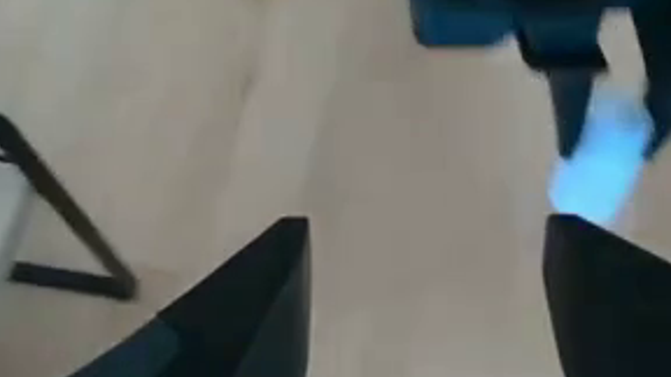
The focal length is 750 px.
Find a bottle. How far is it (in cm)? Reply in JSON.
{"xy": [604, 159], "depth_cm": 31.1}
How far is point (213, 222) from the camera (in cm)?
42.9
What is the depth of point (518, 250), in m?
0.42
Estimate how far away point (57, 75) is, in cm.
47.6
